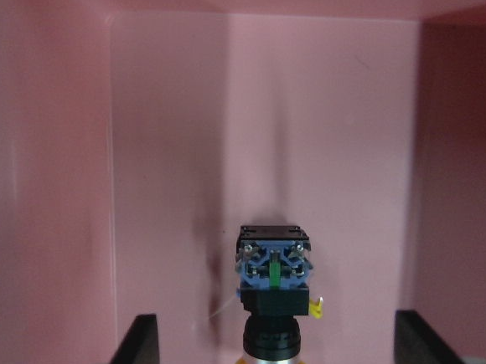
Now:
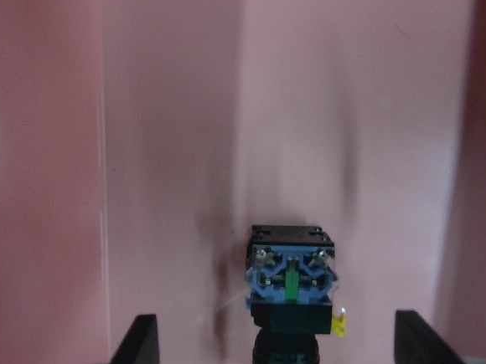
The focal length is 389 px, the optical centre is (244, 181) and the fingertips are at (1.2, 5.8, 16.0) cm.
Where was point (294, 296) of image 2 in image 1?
[277, 283]
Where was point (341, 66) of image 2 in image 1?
[312, 91]
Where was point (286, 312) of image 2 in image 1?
[270, 297]
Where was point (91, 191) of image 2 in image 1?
[101, 198]
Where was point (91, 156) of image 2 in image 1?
[101, 168]
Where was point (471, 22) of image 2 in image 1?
[418, 53]
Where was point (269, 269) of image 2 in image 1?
[255, 261]
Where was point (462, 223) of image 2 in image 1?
[420, 220]
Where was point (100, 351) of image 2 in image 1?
[107, 340]
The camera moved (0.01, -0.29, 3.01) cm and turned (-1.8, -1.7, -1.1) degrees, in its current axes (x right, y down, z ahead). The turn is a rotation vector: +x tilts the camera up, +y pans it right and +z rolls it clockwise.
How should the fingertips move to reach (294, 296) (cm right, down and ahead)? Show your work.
In image 1: (277, 283)
Lens distortion: small
Corrected for the turn = (277, 283) rotated by (1.8, 1.7, 1.1) degrees = (287, 271)
Disparity in y = 271 - 296 = -25 px
Pixels from centre = 271 - 181 = 90 px
Depth = (focal length * move down - pixels from centre * move ahead) / disparity = (389 * (-0.29) - 90 * 3.01) / (-25) = (-112.81 - 270.9) / (-25) = -383.71 / (-25) = 15.3 cm
Right of the camera = (x - centre x) * depth / focal length = (294 - 244) * 15.3 / 389 = 2.0 cm
Down from the camera = (y - centre y) * depth / focal length = (296 - 181) * 15.3 / 389 = 4.5 cm
From the fingertips = (right, down, depth) - fingertips = (2.0, 4.5, 15.3) - (1.2, 5.8, 16.0) = (0.8, -1.3, -0.7) cm
Would the fingertips close on that exact spot? maybe
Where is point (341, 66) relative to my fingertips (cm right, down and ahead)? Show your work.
In image 1: (312, 91)
Lens distortion: small
Corrected for the turn = (312, 91) rotated by (1.8, 1.7, 1.1) degrees = (326, 79)
Disparity in x = 326 - 341 = -15 px
Pixels from centre = 326 - 244 = 82 px
Depth = (focal length * move right - pixels from centre * move ahead) / disparity = (389 * 0.01 - 82 * 3.01) / (-15) = (3.89 - 246.82) / (-15) = -242.93 / (-15) = 16.2 cm
Right of the camera = (x - centre x) * depth / focal length = (341 - 244) * 16.2 / 389 = 4.0 cm
Down from the camera = (y - centre y) * depth / focal length = (66 - 181) * 16.2 / 389 = -4.8 cm
From the fingertips = (right, down, depth) - fingertips = (4.0, -4.8, 16.2) - (1.2, 5.8, 16.0) = (2.8, -10.6, 0.2) cm
Would the fingertips close on that exact spot? no
